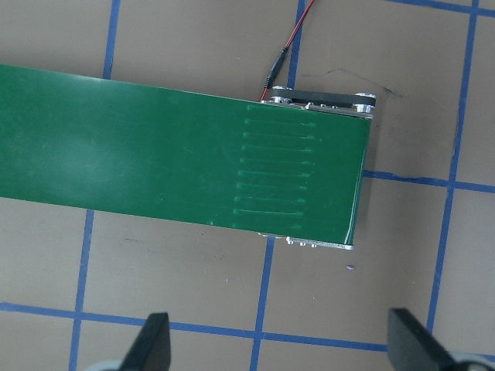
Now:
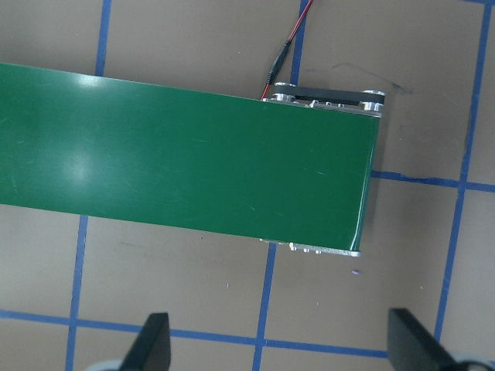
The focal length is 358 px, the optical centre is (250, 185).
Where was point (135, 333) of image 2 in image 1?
[138, 328]
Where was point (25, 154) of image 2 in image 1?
[36, 151]
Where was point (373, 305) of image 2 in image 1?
[367, 300]
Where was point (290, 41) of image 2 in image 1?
[287, 48]
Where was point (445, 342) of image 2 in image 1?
[437, 335]
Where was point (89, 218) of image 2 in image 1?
[94, 214]
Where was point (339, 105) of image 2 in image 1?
[333, 107]
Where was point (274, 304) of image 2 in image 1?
[272, 299]
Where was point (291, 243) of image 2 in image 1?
[288, 237]
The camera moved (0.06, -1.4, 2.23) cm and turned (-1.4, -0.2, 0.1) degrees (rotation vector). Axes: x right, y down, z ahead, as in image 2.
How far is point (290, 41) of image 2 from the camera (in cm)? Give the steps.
In image 1: (287, 48)
Lens distortion: small
Corrected for the turn = (287, 48) rotated by (1.4, 0.2, -0.1) degrees = (288, 38)
Shift in y = 38 - 41 = -3 px, too small to triangulate
Depth by eye ≈ 44.6 cm
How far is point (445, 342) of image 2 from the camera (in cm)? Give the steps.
In image 1: (437, 335)
Lens distortion: small
Corrected for the turn = (437, 335) rotated by (1.4, 0.2, -0.1) degrees = (437, 325)
Shift in y = 325 - 342 = -17 px
Pixels from centre = 325 - 185 = 140 px
Depth = (focal length * move down - pixels from centre * move ahead) / shift = (358 * (-1.4) - 140 * 2.23) / (-17) = (-501.2 - 312.2) / (-17) = -813.4 / (-17) = 47.8 cm
